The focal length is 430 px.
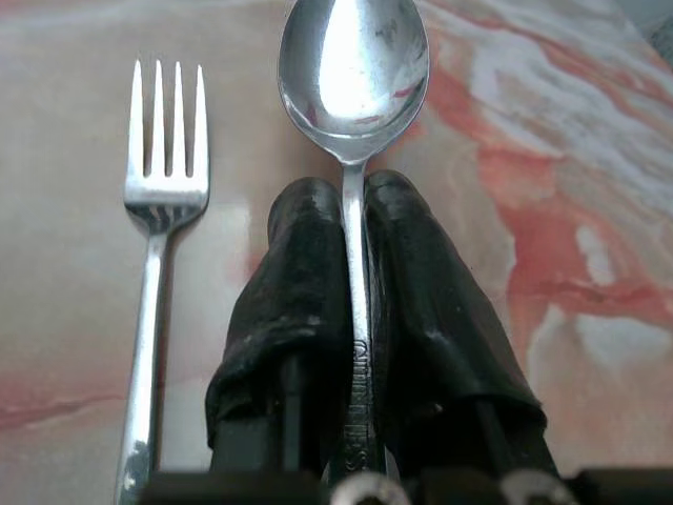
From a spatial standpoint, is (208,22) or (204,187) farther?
(208,22)

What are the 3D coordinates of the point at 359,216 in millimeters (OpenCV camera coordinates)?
(6, -8, 101)

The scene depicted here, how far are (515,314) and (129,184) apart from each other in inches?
4.73

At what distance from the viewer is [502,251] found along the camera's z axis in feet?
0.460

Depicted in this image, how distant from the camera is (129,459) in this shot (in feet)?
0.281

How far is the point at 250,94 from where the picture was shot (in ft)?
0.511

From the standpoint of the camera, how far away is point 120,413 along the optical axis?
91mm

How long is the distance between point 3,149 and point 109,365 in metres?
0.077

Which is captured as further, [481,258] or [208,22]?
[208,22]

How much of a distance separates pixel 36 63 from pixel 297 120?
0.331 feet

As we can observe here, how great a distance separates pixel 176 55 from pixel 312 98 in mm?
81

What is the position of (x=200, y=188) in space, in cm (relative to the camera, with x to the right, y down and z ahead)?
(-3.9, -1.8, 12.3)

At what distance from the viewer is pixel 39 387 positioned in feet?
0.298

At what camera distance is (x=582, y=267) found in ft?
0.473

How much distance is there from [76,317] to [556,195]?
0.164 m

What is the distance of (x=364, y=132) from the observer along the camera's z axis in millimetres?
112

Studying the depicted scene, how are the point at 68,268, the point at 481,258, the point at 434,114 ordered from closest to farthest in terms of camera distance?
1. the point at 68,268
2. the point at 481,258
3. the point at 434,114

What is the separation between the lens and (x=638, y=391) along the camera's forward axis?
122mm

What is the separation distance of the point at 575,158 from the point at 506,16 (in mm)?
115

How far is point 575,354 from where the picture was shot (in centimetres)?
12.5

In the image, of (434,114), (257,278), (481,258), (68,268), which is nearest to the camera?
(257,278)

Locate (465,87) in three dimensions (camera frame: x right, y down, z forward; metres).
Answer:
(0.060, -0.075, 0.191)
